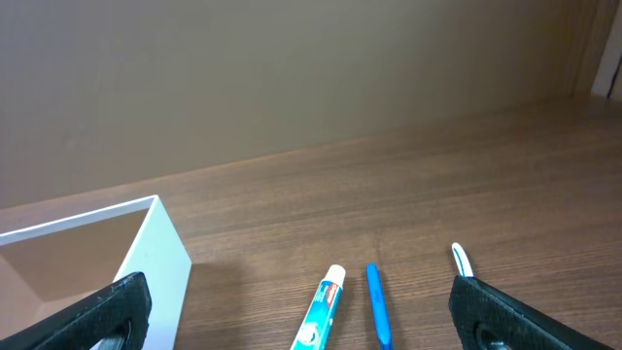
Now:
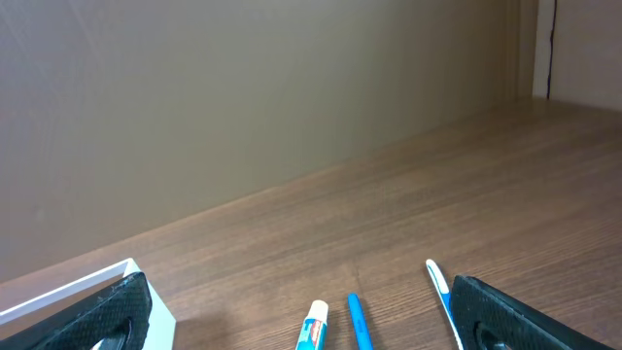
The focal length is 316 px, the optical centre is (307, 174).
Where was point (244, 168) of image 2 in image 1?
[273, 126]
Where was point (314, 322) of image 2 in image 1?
[331, 285]
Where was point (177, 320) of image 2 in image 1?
[193, 262]
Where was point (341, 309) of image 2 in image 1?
[358, 277]
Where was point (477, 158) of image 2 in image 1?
[519, 150]
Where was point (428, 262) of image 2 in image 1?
[454, 245]
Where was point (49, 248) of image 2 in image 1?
[76, 177]
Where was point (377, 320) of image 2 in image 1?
[394, 293]
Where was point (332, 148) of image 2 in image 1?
[365, 119]
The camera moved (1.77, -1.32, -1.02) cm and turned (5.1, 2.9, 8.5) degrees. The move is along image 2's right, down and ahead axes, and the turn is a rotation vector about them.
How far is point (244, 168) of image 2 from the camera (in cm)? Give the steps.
Match in image 1: (273, 126)
Lens distortion: small
Without the rotation = (273, 126) rotated by (-5.1, -2.9, -8.5) degrees = (252, 161)
Shift in x = 252 - 244 = 8 px, too small to triangulate
Estimated depth ≈ 61.9 cm
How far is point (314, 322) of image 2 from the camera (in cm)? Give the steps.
Match in image 1: (331, 285)
Lens distortion: small
Without the rotation = (331, 285) rotated by (-5.1, -2.9, -8.5) degrees = (334, 313)
Shift in x = 334 - 314 = 20 px
Pixels from centre = 334 - 307 = 27 px
Depth = (focal length * move right - pixels from centre * move ahead) / shift = (316 * 1.77 - 27 * (-1.02)) / 20 = (559.32 - (-27.54)) / 20 = 586.86 / 20 = 29.3 cm
